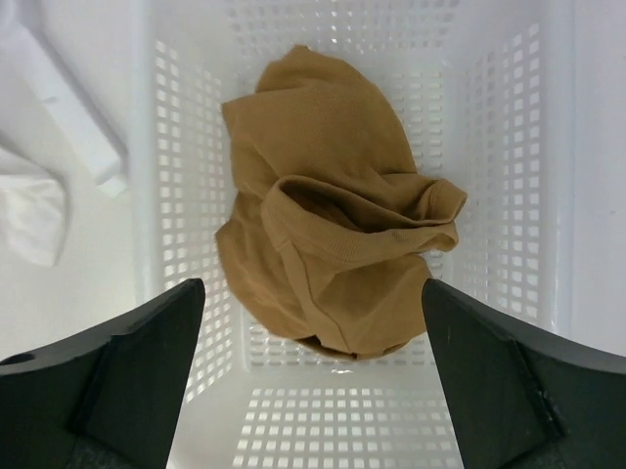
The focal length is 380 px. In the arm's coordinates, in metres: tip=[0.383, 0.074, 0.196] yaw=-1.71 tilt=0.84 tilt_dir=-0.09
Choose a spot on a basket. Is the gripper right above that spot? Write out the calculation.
Basket: pixel (186, 147)
Where the gripper would land: (321, 265)
Error right in the image ≈ -0.095 m
Error up in the image ≈ 0.081 m
Image right, in the arm's axes = (cos(yaw), sin(yaw)) = (cos(-1.71), sin(-1.71)) = (-0.139, -0.990)
Image up, in the arm's axes = (-sin(yaw), cos(yaw)) = (0.990, -0.139)
Move = error right · image right + error up · image up = -0.095 · (-0.139, -0.990) + 0.081 · (0.990, -0.139) = (0.093, 0.083) m
New position = tip + move = (0.383, 0.074) + (0.093, 0.083) = (0.476, 0.157) m
Length of the move = √(0.093² + 0.083²) = 0.125 m
Lined up (within 0.02 m)? 0.125 ≥ 0.02, so no
